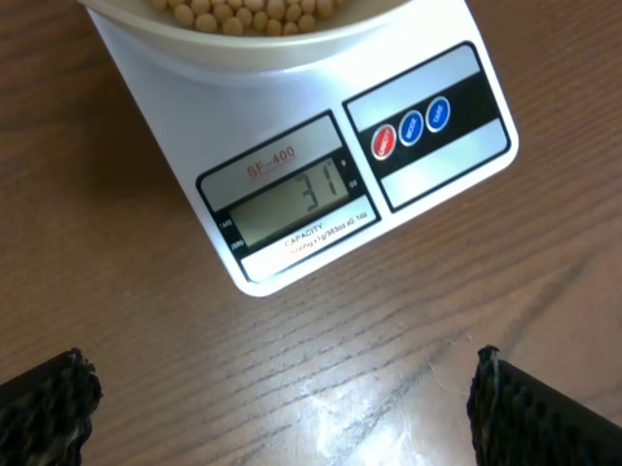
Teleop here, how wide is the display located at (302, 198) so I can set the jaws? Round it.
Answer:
0.02 metres.
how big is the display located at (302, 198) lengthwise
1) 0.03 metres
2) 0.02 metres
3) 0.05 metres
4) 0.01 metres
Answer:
3) 0.05 metres
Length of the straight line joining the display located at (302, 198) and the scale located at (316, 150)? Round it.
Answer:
0.02 metres.
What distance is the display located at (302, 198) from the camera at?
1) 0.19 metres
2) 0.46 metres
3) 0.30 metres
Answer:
1) 0.19 metres
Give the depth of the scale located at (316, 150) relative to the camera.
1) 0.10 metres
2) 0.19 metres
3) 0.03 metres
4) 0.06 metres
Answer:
2) 0.19 metres
